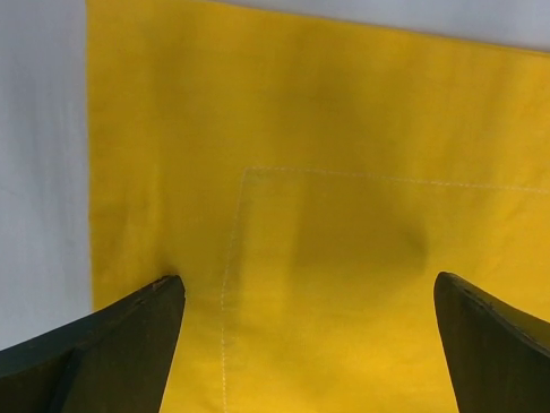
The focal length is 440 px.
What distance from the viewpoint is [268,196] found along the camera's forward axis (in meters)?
0.143

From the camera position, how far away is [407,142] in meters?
0.139

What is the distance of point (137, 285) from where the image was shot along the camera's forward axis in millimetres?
151

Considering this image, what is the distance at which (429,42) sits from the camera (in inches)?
5.09

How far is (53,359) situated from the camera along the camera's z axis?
3.19 inches

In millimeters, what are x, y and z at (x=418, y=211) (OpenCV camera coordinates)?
(49, 2, 148)

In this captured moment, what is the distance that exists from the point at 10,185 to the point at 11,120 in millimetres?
20

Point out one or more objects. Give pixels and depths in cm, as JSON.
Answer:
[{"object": "cloth", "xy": [388, 183], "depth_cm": 14.4}]

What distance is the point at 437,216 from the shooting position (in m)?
0.149

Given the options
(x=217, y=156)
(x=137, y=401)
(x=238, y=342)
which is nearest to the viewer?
(x=137, y=401)

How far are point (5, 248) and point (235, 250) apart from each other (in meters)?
0.072

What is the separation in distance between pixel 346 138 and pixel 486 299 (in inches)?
2.44

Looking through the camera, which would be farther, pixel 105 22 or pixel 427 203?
pixel 427 203

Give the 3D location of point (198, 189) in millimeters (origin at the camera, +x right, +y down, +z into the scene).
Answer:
(-24, -5, 140)

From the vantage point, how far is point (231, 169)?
139mm

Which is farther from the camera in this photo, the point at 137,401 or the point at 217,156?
the point at 217,156

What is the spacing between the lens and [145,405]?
119mm

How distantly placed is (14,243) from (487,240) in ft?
0.521
